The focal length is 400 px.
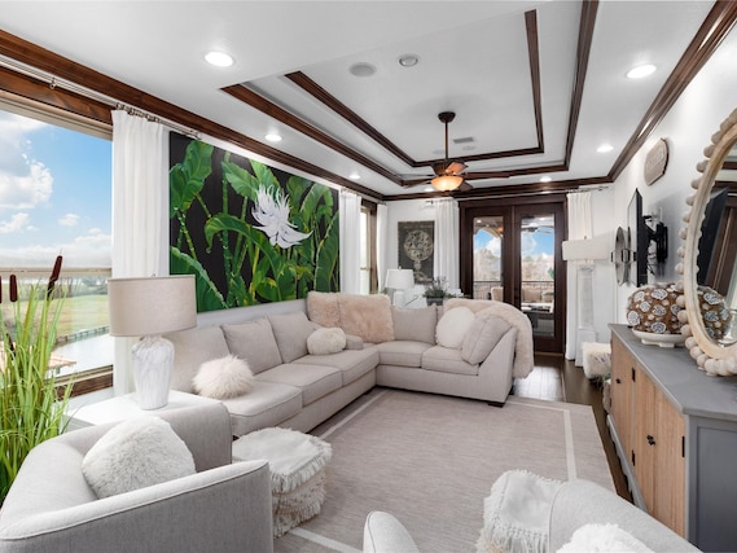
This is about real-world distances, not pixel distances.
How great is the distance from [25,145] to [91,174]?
14.2 inches

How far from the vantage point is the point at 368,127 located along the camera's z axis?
12.8 feet

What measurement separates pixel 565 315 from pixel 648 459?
4.37 meters

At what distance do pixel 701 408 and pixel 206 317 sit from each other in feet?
10.5

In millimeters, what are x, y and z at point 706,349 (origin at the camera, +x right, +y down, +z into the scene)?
(1481, 318, 1771)

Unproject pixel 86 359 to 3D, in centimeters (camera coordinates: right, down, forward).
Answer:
(-184, 54, 262)

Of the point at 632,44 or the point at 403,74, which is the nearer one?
the point at 632,44

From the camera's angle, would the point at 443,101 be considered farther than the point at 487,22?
Yes

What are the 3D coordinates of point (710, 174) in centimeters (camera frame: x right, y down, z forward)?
(163, -49, 193)

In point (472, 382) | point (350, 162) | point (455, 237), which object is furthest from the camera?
point (455, 237)

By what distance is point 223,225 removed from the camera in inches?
139

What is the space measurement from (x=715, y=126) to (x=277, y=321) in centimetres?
342

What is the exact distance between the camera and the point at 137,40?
2096 mm

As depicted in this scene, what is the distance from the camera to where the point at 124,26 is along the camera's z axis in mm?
1965

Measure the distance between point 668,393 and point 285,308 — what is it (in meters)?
3.53

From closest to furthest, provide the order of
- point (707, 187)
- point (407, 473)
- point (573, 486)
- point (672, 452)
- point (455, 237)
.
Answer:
point (573, 486) → point (672, 452) → point (707, 187) → point (407, 473) → point (455, 237)

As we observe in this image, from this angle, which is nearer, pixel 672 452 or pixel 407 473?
pixel 672 452

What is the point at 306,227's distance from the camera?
470 centimetres

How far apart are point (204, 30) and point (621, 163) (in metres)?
4.45

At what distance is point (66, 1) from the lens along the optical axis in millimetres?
1773

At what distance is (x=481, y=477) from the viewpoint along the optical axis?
2.50 metres

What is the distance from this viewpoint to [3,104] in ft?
7.11

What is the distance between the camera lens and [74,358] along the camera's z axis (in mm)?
2551
